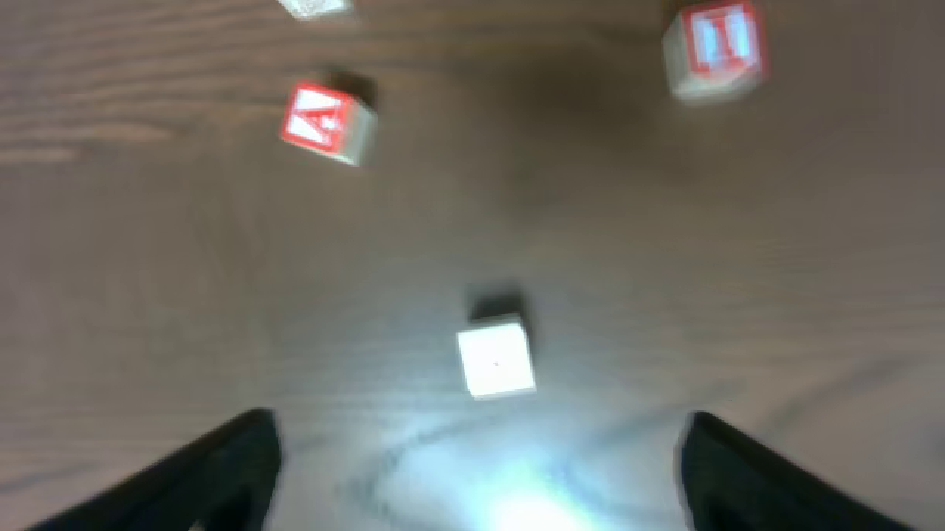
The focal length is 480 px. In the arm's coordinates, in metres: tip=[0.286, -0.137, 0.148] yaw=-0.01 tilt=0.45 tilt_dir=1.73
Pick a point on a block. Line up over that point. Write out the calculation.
Block: pixel (330, 123)
Going straight down, the gripper lands at: (497, 337)
Gap right in the picture: about -0.081 m
Gap up in the picture: about 0.101 m
Picture right, in the arm's axes = (cos(yaw), sin(yaw)) = (cos(-0.01), sin(-0.01)) = (1.000, -0.010)
Picture up, in the arm's axes = (-sin(yaw), cos(yaw)) = (0.010, 1.000)
Move = gap right * picture right + gap up * picture up = -0.081 * (1.000, -0.010) + 0.101 * (0.010, 1.000) = (-0.080, 0.102) m
Target = tip + move = (0.286, -0.137) + (-0.080, 0.102) = (0.206, -0.035) m
Distance to move = sqrt((-0.080)^2 + 0.102^2) = 0.130 m
Lined up to begin with (within 0.02 m)? 0.130 >= 0.02, so no
